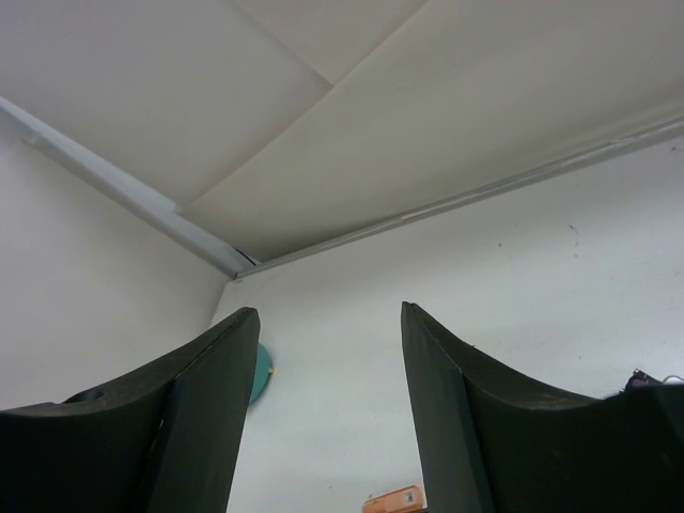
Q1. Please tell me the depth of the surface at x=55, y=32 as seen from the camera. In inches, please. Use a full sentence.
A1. Measured from the camera, the surface at x=55, y=32 is 26.2 in away.

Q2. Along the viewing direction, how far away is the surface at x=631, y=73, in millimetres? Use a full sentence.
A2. The range from the camera to the surface at x=631, y=73 is 577 mm.

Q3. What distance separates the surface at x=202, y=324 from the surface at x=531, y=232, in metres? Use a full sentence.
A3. The actual distance between the surface at x=202, y=324 and the surface at x=531, y=232 is close to 0.794 m.

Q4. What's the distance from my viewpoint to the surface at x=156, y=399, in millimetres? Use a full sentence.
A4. The surface at x=156, y=399 has a depth from the camera of 72 mm.

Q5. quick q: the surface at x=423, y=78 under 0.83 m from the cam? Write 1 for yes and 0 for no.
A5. 1

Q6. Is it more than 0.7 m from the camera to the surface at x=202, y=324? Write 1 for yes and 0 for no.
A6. 1

